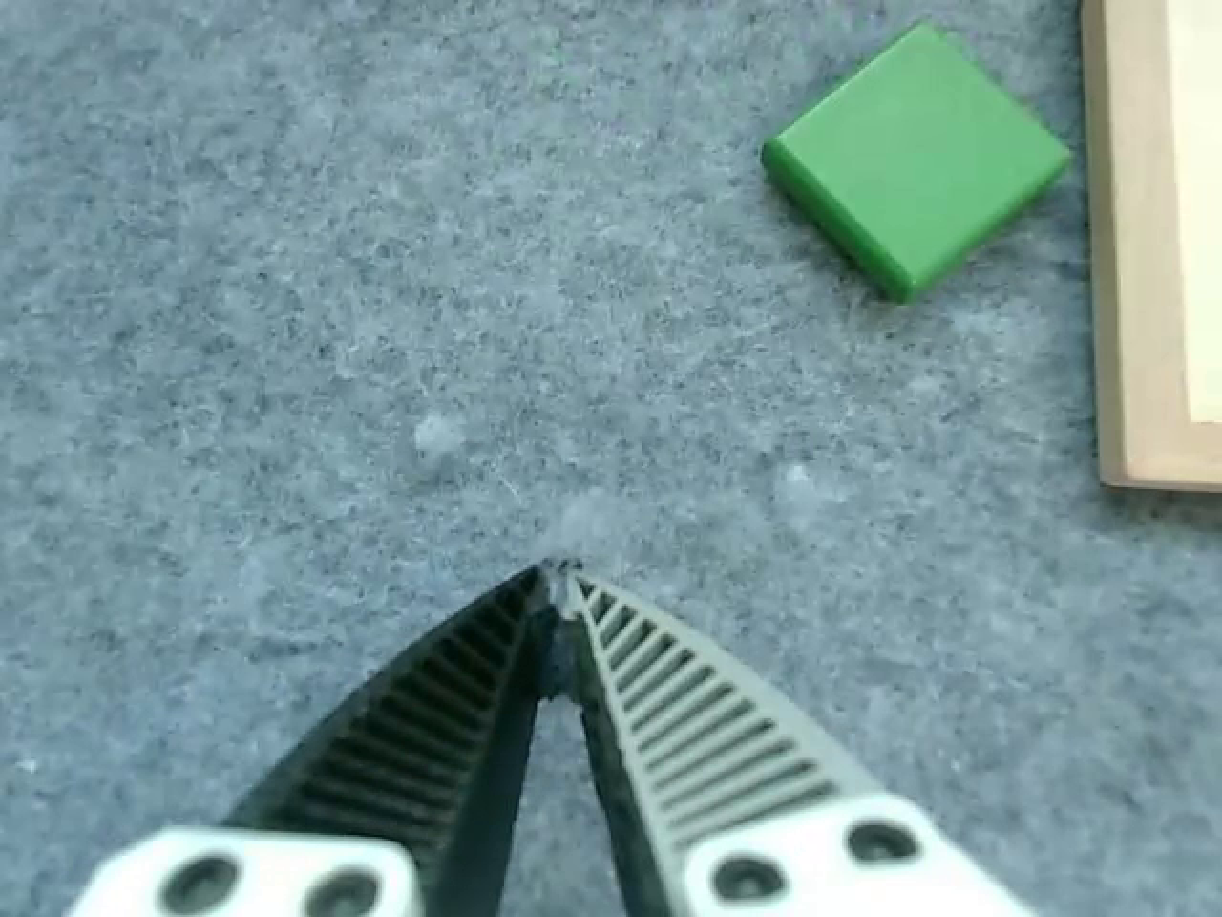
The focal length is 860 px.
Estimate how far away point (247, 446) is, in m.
0.15
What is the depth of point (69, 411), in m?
0.15
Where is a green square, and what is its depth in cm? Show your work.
Position in the image: (917, 157)
Opposite edges: (830, 240), (989, 81)
Size in the image = √((989 − 830)² + (240 − 81)²) = 225 px
Actual size ≈ 3.6 cm
Depth = focal length × actual size ÷ size in the image = 860 × 3.6 ÷ 225 = 13.8 cm
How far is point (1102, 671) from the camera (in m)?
0.13
